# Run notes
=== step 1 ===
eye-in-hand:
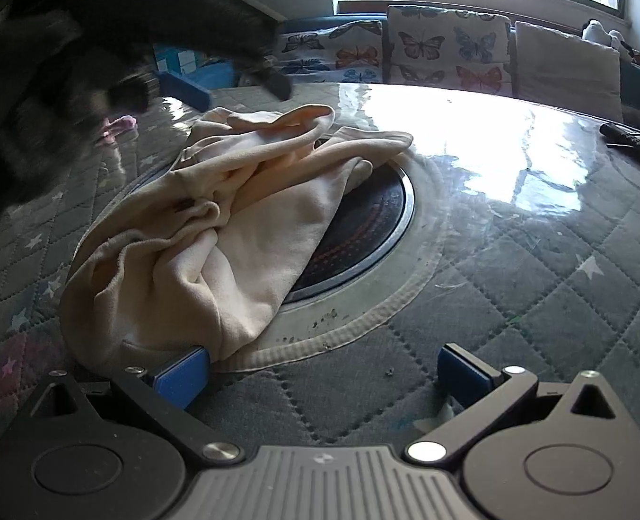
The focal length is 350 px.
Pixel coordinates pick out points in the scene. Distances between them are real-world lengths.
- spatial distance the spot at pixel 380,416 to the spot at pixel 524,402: 8.2 cm
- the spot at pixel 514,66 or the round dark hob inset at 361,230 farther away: the spot at pixel 514,66
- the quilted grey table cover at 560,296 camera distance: 17.4 cm
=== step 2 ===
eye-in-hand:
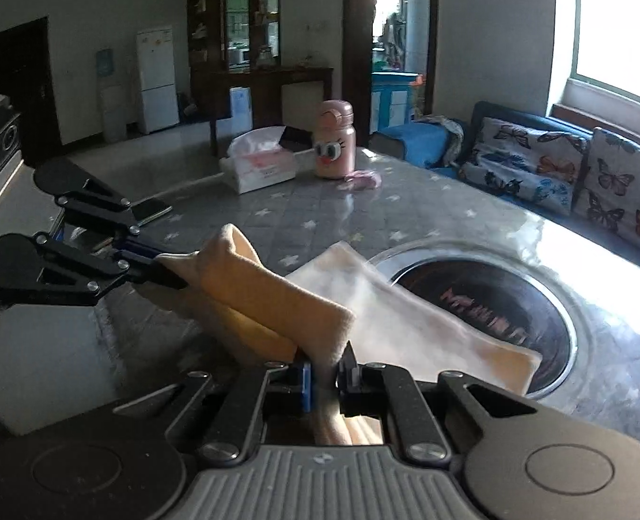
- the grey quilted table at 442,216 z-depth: 56.1 cm
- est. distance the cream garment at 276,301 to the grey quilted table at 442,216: 47.6 cm
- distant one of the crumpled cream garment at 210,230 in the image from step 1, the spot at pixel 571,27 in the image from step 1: the spot at pixel 571,27 in the image from step 1
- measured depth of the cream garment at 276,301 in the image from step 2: 15.0 cm
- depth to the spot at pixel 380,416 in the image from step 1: 14.2 cm
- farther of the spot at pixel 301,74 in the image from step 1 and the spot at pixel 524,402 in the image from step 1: the spot at pixel 301,74 in the image from step 1
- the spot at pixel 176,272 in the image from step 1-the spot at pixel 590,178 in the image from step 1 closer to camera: the spot at pixel 176,272 in the image from step 1
